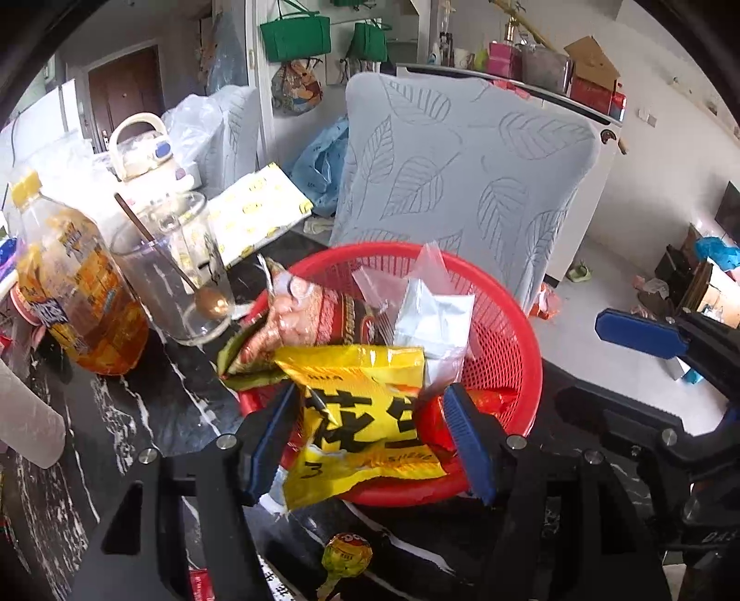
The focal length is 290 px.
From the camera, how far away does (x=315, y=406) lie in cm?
10.2

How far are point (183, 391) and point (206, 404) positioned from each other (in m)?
0.03

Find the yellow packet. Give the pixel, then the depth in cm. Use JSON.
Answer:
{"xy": [365, 416], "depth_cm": 10.1}

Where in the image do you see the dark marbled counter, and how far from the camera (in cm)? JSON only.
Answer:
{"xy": [153, 397], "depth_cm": 17.8}

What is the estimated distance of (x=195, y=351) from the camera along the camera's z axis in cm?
21.2

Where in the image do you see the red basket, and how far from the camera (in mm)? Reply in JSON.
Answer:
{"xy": [517, 351], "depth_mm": 159}

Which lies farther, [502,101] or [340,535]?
[502,101]

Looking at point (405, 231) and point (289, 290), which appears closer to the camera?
point (289, 290)

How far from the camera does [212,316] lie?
0.690 feet

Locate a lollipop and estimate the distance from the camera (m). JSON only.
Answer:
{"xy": [347, 555], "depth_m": 0.102}

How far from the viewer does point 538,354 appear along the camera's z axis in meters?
0.15

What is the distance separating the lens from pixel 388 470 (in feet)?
0.33

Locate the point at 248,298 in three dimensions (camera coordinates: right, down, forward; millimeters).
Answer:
(-115, -14, 255)

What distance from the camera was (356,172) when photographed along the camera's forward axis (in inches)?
19.09

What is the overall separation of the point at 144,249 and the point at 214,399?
119 millimetres

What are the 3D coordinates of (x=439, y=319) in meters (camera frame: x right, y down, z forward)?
(0.040, 0.003, 0.157)

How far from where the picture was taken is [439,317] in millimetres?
158

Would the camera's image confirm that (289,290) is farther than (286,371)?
Yes

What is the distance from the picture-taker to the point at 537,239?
1.221 ft

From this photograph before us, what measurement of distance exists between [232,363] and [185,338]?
4.83 inches

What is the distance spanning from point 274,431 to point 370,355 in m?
0.06
